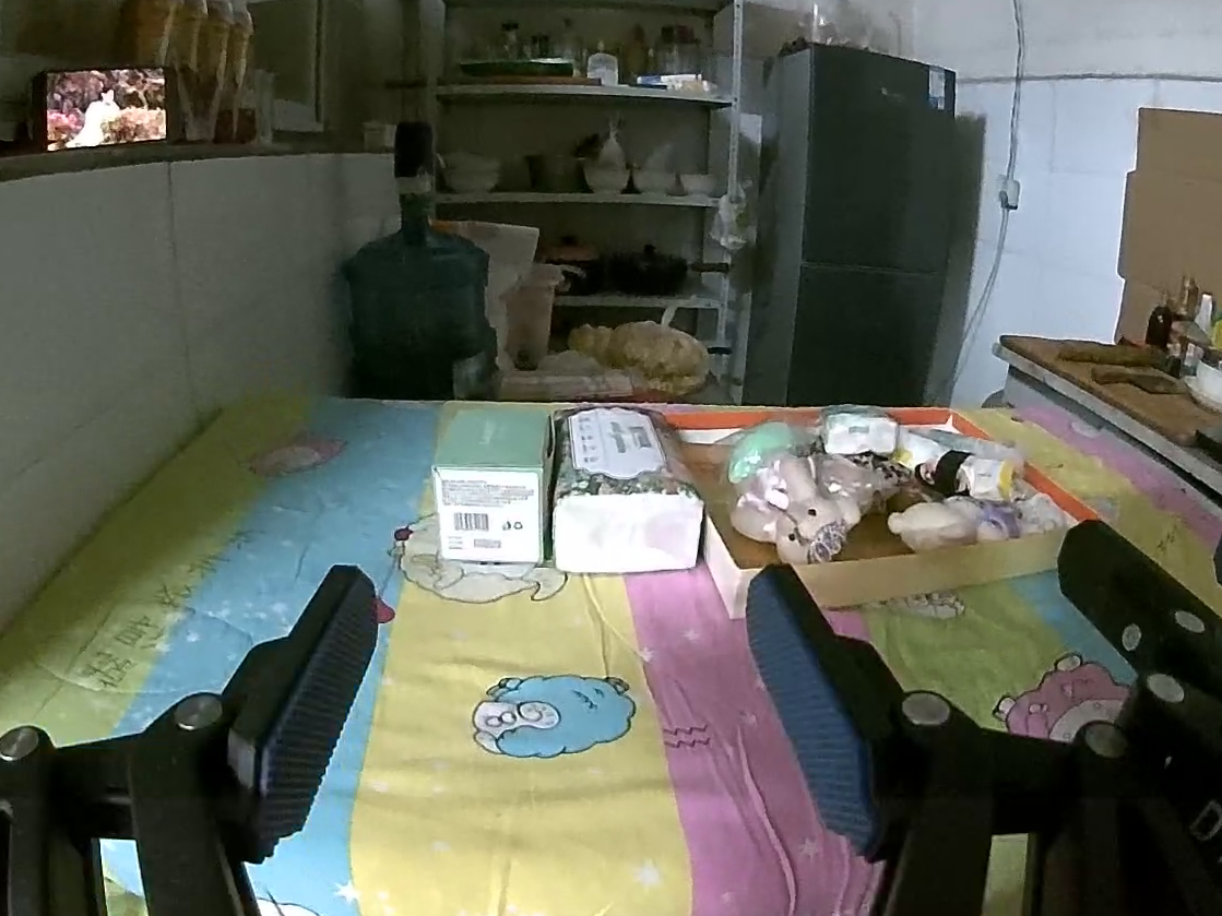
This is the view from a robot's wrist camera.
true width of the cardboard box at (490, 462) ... 66 millimetres
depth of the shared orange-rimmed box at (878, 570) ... 341 millimetres
